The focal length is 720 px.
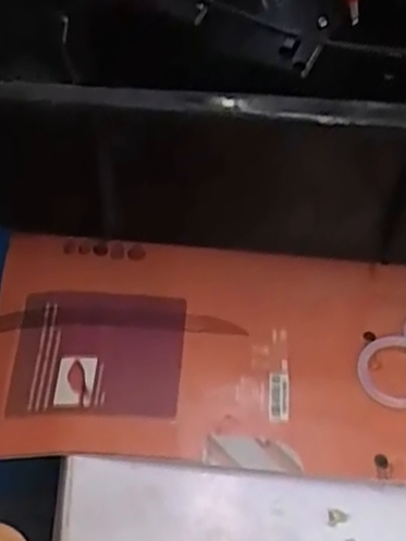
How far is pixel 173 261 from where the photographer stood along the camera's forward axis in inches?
13.86

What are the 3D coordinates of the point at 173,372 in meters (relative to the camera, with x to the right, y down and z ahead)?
(-0.013, 0.045, 0.314)

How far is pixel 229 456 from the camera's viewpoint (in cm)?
28.6

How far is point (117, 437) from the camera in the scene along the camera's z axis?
28.8 cm

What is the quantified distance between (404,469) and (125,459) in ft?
0.36

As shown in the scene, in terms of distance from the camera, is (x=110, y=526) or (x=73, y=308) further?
(x=73, y=308)

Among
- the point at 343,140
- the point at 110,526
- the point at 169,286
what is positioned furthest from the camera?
the point at 169,286

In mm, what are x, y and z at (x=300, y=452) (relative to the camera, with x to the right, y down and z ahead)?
(39, 73, 288)

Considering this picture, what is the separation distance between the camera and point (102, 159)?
315mm

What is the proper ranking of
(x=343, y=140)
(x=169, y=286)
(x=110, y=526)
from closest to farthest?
(x=110, y=526) < (x=343, y=140) < (x=169, y=286)

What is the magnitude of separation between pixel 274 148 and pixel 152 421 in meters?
0.12

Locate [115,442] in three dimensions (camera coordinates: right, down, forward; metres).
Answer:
(-0.035, 0.070, 0.286)

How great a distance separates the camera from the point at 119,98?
282mm

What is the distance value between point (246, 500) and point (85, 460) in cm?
6.6

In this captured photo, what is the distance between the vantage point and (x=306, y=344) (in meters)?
0.33

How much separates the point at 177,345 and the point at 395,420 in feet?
0.32

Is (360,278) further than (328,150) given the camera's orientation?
Yes

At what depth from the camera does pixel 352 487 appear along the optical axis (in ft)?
0.93

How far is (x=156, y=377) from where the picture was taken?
12.24 inches

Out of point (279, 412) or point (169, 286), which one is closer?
point (279, 412)

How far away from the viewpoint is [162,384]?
1.009 feet

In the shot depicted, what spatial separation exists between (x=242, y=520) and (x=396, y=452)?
0.07 m

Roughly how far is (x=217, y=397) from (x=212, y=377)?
1.2cm
